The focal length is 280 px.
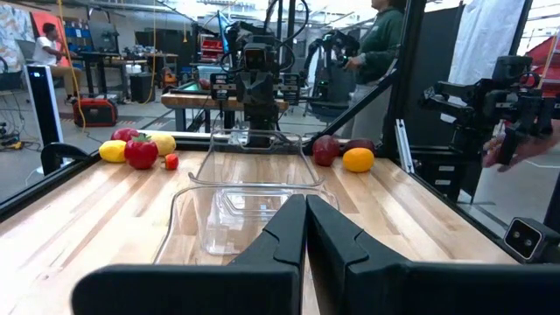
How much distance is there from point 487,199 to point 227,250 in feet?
9.60

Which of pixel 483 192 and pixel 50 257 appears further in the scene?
pixel 483 192

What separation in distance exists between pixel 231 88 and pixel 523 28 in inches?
99.08

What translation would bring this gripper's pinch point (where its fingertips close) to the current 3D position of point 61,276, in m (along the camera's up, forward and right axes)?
(-0.112, 0.208, -0.259)

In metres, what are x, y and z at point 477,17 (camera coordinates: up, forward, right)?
(1.318, 2.593, 1.808)

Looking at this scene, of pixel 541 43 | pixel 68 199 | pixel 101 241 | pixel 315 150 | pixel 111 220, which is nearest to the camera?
pixel 101 241

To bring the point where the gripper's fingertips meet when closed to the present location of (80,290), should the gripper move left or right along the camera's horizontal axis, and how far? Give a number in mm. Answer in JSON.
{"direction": "left", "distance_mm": 35}

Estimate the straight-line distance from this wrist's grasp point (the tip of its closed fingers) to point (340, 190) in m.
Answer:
0.48

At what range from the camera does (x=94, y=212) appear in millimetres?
442

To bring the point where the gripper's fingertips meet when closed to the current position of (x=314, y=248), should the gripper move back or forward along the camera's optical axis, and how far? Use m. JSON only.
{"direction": "back", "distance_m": 0.024}

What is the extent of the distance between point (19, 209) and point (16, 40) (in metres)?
3.80

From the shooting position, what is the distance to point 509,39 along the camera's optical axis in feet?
6.99

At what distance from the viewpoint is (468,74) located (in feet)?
8.61

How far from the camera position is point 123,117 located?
3.78 metres

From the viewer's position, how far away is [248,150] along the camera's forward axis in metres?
0.76

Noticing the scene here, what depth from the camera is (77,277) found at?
1.034 ft

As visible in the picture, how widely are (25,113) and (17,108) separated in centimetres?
10.1

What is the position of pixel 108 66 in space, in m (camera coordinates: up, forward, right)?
(1.313, 3.945, -2.441)

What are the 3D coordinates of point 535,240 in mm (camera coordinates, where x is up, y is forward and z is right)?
(-106, 371, 335)

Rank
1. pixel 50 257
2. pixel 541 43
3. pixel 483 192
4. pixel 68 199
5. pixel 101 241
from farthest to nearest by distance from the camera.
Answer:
1. pixel 541 43
2. pixel 483 192
3. pixel 68 199
4. pixel 101 241
5. pixel 50 257

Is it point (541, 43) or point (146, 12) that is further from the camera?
point (146, 12)

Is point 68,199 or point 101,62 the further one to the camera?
point 101,62

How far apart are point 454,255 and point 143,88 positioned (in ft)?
14.71

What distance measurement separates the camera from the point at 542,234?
365 mm

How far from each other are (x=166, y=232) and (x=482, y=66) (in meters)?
2.91

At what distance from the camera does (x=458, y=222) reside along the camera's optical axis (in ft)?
1.57

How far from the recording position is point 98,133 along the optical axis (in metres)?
3.38
